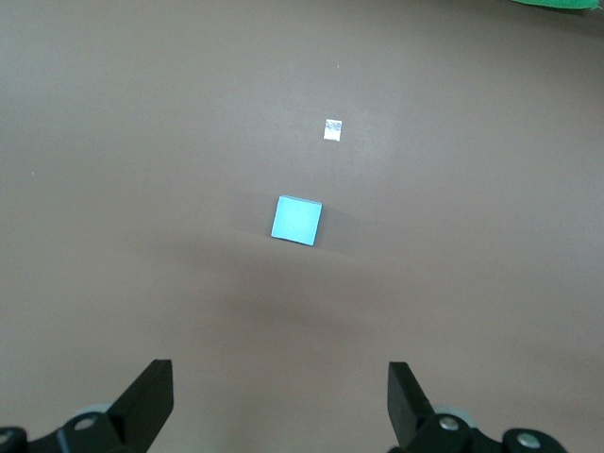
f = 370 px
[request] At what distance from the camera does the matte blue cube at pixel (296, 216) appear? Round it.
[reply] about 21 in
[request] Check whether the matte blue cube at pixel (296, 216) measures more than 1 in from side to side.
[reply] yes
